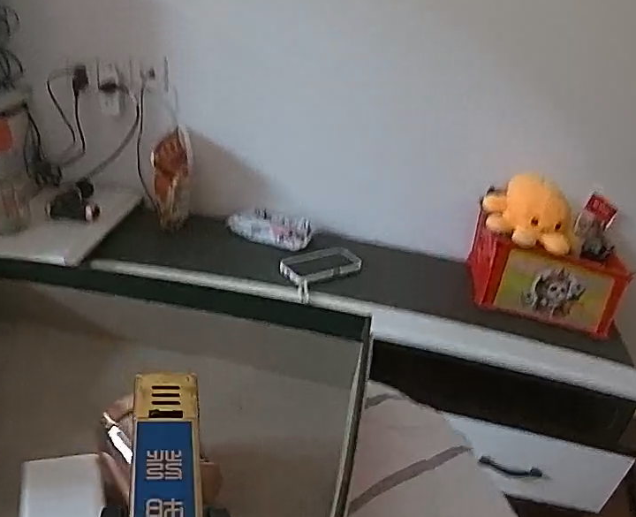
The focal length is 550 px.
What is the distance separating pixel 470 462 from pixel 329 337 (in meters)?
0.112

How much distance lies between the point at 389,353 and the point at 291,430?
715mm

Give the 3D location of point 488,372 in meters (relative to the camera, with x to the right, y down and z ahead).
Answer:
(0.328, 0.193, 0.984)

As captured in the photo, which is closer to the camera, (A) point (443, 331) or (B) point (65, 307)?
(B) point (65, 307)

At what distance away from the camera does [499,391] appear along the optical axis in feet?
3.260

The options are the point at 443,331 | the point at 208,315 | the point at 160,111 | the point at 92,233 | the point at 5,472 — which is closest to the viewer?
the point at 5,472

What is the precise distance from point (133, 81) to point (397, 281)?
2.399ft

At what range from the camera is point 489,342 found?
98.8 centimetres

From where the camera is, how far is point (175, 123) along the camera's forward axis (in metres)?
1.216

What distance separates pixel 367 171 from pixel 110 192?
61.1 cm

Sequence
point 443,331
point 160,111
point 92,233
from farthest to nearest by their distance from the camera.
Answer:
point 160,111 > point 92,233 > point 443,331

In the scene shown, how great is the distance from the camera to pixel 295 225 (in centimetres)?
124.9

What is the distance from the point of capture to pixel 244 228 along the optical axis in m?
1.226

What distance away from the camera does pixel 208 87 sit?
3.850 ft

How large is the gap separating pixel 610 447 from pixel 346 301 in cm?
64.0

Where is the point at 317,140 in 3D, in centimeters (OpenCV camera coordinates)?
(0.9, -26.1, 120.1)

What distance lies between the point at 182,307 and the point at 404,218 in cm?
98.3

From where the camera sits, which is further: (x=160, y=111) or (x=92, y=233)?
(x=160, y=111)

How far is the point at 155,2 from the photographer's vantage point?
108.9 cm

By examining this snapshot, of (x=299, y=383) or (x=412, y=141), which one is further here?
(x=412, y=141)

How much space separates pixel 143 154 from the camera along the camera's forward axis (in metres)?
1.249

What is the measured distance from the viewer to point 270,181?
1256mm

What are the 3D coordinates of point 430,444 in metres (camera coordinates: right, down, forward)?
(0.070, 0.104, 0.303)
